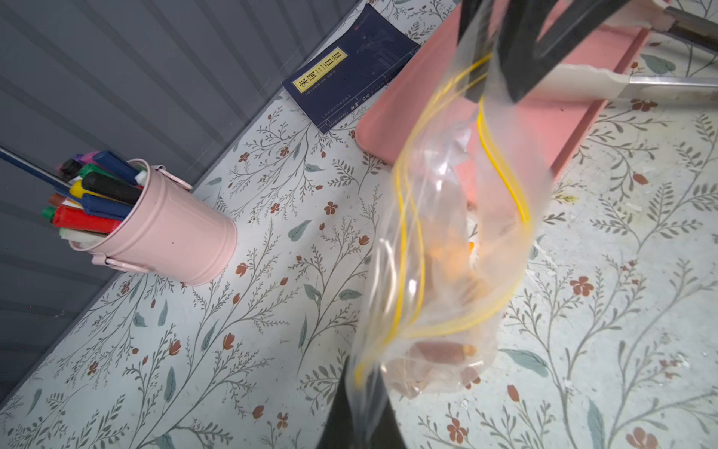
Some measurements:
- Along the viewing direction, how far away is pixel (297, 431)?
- 0.207m.
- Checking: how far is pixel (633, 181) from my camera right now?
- 0.205m.
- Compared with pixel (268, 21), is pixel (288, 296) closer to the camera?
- Yes.
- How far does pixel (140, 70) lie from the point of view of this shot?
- 0.334m.
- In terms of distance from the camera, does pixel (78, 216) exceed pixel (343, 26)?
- No.
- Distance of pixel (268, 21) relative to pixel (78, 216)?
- 0.393m.
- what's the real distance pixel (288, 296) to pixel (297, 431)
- 0.108m.
